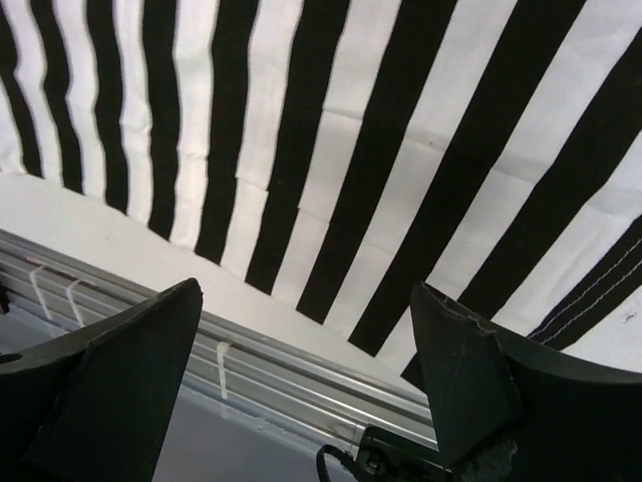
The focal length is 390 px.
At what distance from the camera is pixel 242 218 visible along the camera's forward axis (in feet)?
0.76

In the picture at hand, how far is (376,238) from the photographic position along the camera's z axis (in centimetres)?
20.4

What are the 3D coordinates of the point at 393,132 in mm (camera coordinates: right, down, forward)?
(32, -50, 172)

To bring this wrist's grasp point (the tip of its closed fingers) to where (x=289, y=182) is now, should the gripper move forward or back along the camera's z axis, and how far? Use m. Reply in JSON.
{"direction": "forward", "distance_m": 0.057}

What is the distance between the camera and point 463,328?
96 mm

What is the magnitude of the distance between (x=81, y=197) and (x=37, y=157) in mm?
41

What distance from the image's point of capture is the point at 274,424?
34.5cm

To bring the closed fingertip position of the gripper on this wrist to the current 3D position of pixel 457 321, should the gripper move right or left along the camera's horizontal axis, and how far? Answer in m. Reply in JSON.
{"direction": "right", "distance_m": 0.041}

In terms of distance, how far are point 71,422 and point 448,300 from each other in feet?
0.33

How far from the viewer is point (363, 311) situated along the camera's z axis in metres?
0.23

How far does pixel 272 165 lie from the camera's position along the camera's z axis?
0.20m

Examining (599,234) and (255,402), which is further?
(255,402)

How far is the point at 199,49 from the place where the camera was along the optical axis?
18.6 centimetres

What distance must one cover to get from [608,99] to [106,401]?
178 mm

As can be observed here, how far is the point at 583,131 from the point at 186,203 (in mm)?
208

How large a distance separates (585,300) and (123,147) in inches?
10.40

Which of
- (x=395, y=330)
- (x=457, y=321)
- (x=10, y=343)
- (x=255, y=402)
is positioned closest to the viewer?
(x=457, y=321)

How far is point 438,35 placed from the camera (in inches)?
5.76

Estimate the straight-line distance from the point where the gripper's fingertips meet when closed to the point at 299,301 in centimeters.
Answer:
10.3

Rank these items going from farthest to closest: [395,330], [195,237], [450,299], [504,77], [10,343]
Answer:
[10,343], [195,237], [395,330], [504,77], [450,299]

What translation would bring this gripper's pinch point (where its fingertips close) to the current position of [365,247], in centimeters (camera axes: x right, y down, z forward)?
(3.0, -1.6, 6.0)

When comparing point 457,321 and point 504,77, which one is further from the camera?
point 504,77

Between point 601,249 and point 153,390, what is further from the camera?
point 601,249

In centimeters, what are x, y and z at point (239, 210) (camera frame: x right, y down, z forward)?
(-4.8, -2.1, 23.0)

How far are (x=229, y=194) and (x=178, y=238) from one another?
63 millimetres

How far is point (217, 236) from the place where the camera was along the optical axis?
0.814 feet

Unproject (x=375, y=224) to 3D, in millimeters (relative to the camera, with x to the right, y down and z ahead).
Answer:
(28, -11, 200)
